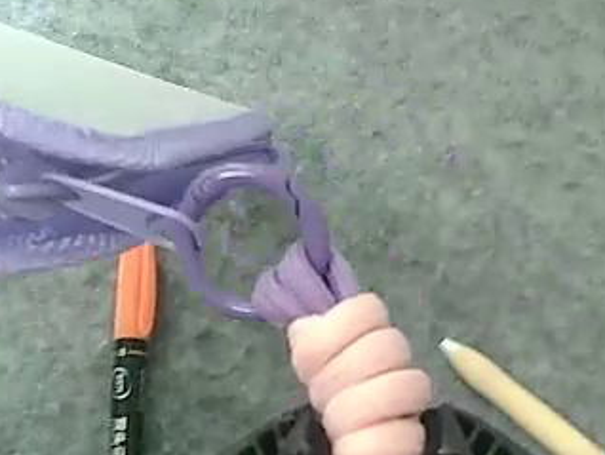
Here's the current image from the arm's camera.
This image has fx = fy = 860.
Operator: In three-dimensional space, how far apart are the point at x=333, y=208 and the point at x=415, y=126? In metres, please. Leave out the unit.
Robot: 0.050
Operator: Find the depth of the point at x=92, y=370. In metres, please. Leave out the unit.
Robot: 0.309
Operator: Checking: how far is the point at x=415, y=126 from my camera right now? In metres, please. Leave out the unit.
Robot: 0.347
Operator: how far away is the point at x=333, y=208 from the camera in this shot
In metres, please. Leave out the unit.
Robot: 0.332
